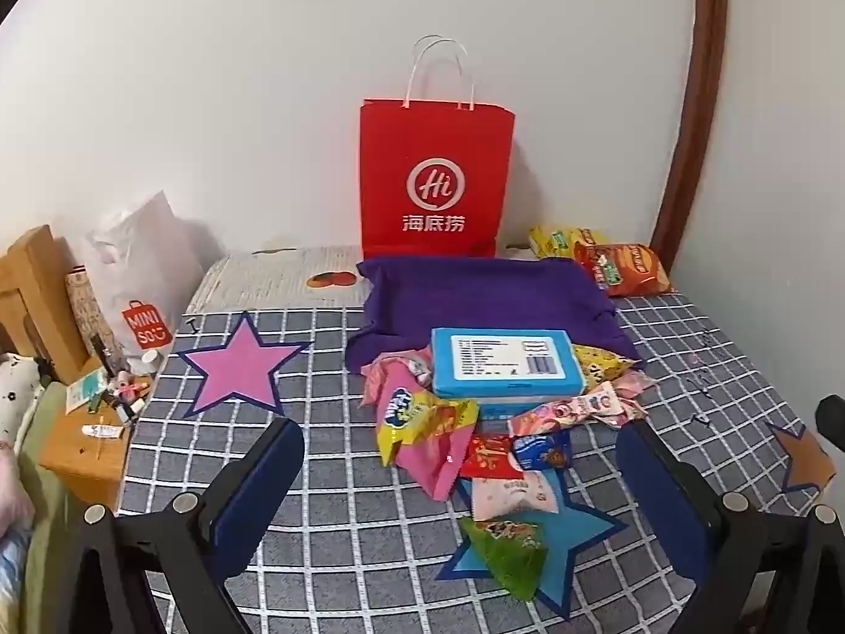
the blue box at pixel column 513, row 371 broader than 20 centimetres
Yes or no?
no
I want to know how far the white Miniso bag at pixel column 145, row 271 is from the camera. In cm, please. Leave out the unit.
45.4
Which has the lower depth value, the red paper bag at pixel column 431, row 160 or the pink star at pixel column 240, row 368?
pink star
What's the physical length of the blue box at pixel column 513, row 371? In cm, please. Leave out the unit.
15.7
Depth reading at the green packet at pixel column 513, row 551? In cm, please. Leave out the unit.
23.0
